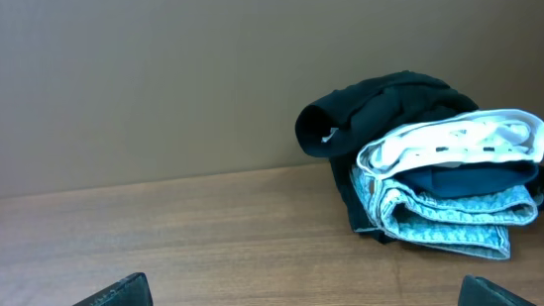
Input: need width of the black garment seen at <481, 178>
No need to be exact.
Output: 35 mm
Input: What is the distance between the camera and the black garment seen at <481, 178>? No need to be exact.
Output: 349 mm
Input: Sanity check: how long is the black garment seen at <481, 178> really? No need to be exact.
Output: 145 mm
